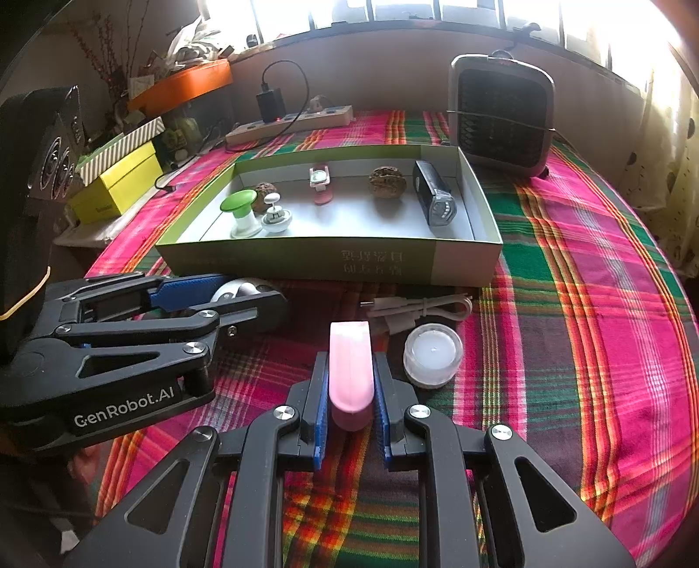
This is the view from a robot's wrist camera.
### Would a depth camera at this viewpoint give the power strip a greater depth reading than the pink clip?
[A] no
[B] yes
B

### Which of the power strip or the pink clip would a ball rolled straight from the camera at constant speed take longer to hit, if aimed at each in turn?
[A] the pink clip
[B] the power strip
B

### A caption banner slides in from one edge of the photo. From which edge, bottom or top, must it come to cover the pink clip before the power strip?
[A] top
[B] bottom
B

